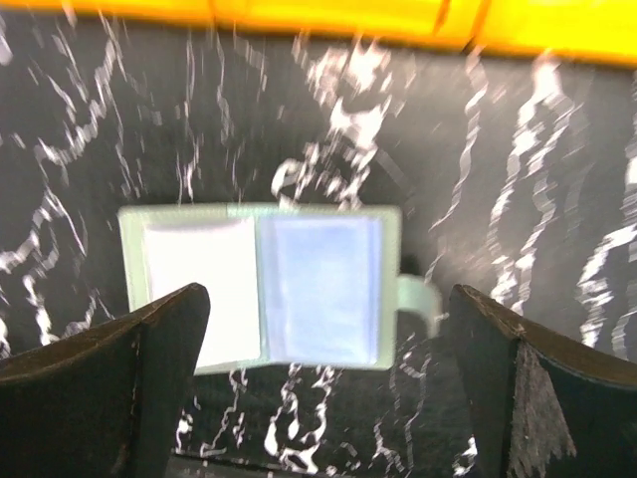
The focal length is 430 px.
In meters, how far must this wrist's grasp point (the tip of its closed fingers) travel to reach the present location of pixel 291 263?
0.114

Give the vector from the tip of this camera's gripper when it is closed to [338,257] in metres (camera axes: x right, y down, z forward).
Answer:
(0.010, -0.008, 0.108)

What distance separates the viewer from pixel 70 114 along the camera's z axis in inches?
10.29

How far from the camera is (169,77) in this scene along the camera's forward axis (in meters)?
0.248

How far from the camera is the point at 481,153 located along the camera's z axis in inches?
9.28

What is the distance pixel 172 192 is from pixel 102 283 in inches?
3.15

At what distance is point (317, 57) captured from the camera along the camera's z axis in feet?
0.771

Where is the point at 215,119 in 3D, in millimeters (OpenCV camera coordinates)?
(-58, -68, 251)

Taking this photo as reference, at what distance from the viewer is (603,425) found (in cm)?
5.8

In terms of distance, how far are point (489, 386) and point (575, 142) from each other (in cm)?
18.1

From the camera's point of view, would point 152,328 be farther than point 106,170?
No

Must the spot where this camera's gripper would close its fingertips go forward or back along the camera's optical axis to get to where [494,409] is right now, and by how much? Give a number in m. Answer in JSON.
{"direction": "back", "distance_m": 0.047}

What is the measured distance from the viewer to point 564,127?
0.742 feet

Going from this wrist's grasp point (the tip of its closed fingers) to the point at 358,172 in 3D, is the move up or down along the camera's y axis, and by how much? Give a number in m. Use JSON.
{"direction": "up", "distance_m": 0.057}

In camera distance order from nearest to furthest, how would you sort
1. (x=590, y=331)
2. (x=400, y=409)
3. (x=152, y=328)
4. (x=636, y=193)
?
(x=152, y=328)
(x=636, y=193)
(x=590, y=331)
(x=400, y=409)

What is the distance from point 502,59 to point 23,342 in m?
0.353

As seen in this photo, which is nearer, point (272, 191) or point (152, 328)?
point (152, 328)

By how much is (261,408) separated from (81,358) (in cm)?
23.2

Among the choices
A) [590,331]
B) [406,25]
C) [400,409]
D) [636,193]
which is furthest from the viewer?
[400,409]

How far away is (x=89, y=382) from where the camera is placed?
82mm

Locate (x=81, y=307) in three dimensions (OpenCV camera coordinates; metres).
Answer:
(-0.156, 0.045, 0.294)

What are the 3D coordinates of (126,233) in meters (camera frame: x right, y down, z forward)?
(-0.116, -0.003, 0.270)

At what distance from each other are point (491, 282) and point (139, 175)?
22.0 cm

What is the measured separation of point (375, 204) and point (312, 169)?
42mm

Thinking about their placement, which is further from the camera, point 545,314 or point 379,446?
point 379,446

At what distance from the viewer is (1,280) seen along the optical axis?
0.973ft

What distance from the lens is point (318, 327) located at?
267 mm
